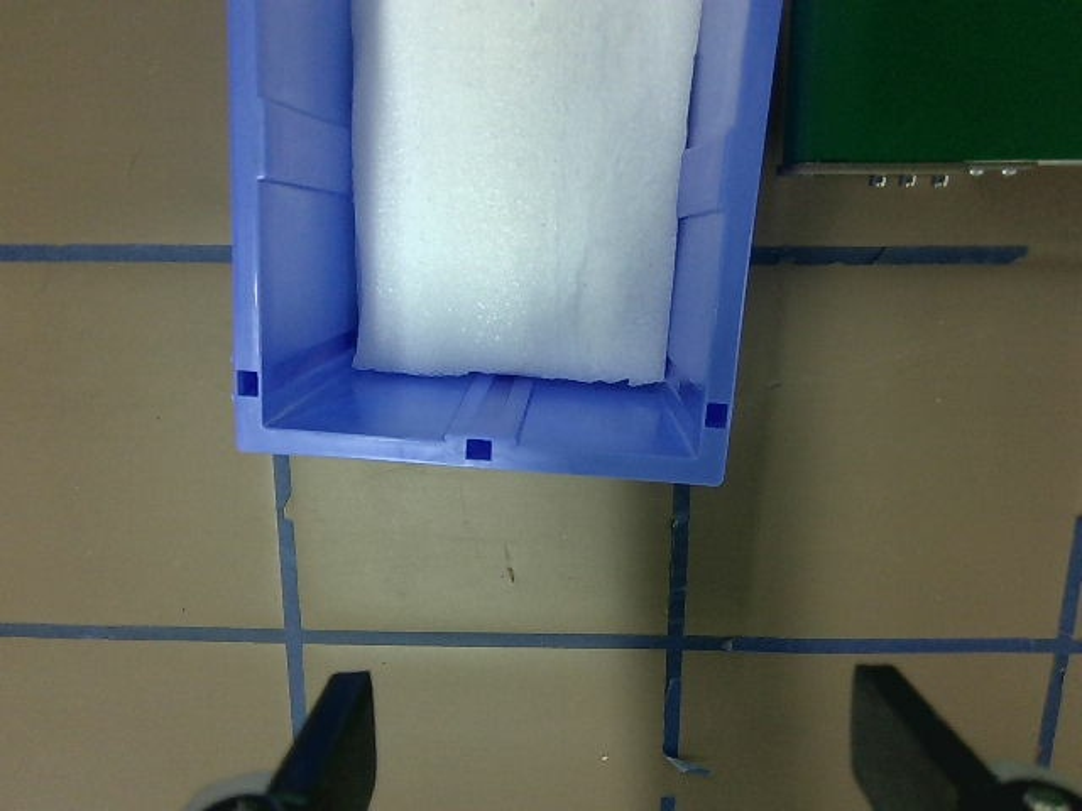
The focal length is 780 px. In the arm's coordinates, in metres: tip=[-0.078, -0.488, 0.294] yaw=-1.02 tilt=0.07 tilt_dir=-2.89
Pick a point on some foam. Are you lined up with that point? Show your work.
Foam: pixel (519, 125)
Going straight down, the gripper lands at: (586, 478)
Gap right in the picture ≈ -0.029 m
Gap up in the picture ≈ 0.154 m
Picture right, in the arm's axes = (cos(yaw), sin(yaw)) = (cos(-1.02), sin(-1.02)) = (0.523, -0.852)
Picture up, in the arm's axes = (-sin(yaw), cos(yaw)) = (0.852, 0.523)
Move = gap right × picture right + gap up × picture up = -0.029 × (0.523, -0.852) + 0.154 × (0.852, 0.523) = (0.116, 0.105) m
New position = tip + move = (-0.078, -0.488) + (0.116, 0.105) = (0.038, -0.383) m
Distance to move = √(0.116² + 0.105²) = 0.156 m
Lined up (within 0.02 m)? 0.156 ≥ 0.02, so no
